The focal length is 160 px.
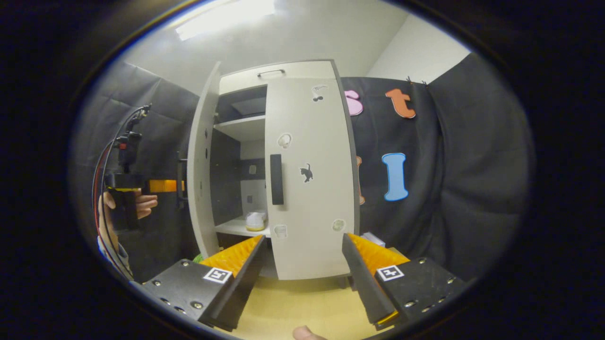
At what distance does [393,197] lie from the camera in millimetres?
824

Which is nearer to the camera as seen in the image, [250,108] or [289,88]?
[289,88]

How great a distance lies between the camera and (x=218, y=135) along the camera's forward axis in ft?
1.911

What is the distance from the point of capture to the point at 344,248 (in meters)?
0.136

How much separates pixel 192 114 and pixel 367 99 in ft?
4.309

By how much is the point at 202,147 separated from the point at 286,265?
539 millimetres

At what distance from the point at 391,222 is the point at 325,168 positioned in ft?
2.407

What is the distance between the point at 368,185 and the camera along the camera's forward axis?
85.6cm

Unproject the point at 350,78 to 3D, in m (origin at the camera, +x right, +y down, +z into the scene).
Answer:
(0.365, -0.834, 0.913)

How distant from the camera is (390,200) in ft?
2.714

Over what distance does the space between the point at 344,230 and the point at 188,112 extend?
128.9 cm

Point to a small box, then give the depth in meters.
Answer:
[373,237], 0.568 meters

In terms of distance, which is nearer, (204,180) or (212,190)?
(204,180)

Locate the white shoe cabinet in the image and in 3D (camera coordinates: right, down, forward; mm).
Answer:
[277, 73], at (-112, -487, 516)

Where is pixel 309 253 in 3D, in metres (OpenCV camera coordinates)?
(0.021, 0.282, 0.412)

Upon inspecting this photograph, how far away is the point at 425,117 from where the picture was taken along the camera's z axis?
30.61 inches

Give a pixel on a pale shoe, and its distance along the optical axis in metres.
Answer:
(255, 220), 0.496 metres

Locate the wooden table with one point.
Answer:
(303,307)

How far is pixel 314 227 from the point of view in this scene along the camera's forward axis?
1.383ft

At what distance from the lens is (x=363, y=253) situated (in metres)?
0.101

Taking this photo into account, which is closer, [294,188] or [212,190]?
[294,188]
